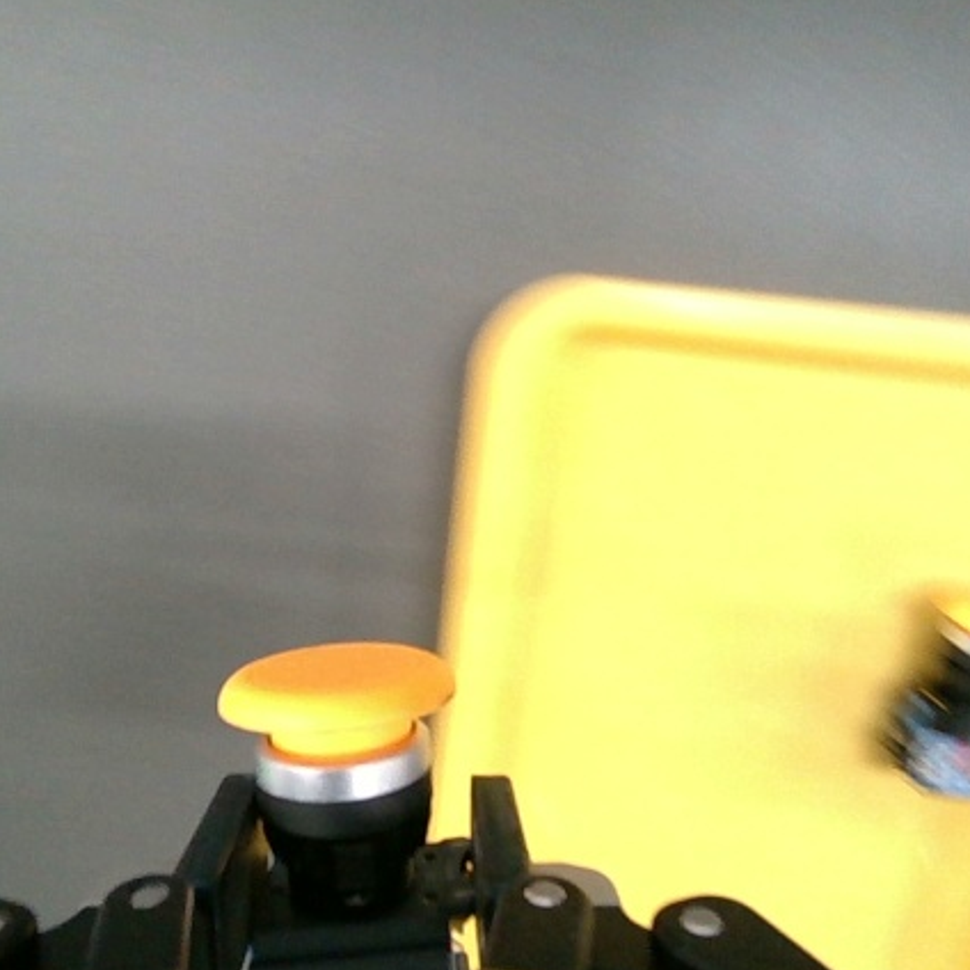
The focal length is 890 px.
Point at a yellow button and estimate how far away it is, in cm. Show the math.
Pixel: (332, 703)
Opposite edges: (218, 702), (447, 702)
Size in pixels = 447 − 218 = 229 px
Real size ≈ 3.7 cm
Distance = focal length × real size / size in pixels = 890 × 3.7 / 229 = 14.4 cm
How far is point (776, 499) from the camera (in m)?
0.342
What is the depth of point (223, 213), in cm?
33.7
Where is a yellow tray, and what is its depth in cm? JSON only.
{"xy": [717, 488], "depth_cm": 34.3}
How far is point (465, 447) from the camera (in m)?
0.352
